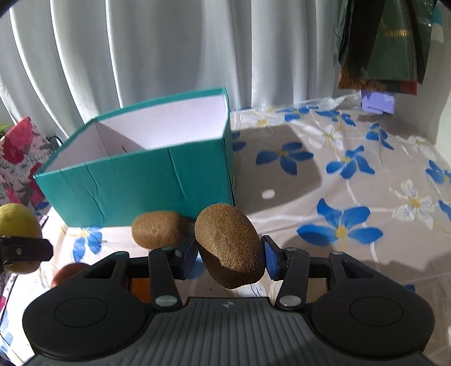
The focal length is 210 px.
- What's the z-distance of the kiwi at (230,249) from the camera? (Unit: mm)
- Roughly 113 millimeters.
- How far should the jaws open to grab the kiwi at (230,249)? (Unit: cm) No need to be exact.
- Around 4 centimeters across.
